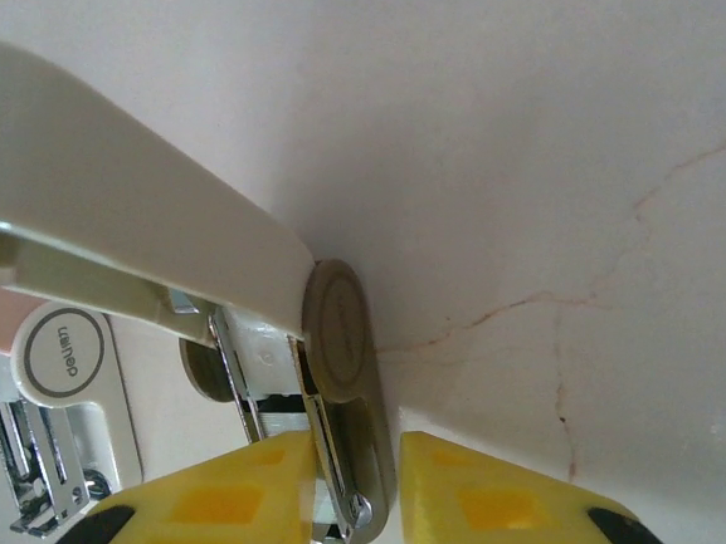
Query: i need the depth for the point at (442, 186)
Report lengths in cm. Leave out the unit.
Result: 9.0
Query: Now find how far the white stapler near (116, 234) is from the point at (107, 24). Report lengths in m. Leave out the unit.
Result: 0.086
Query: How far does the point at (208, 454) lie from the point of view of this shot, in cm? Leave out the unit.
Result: 12.6
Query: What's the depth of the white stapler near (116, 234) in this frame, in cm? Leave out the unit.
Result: 4.4
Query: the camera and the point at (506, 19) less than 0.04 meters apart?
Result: no
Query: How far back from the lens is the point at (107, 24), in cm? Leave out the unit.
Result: 10.5
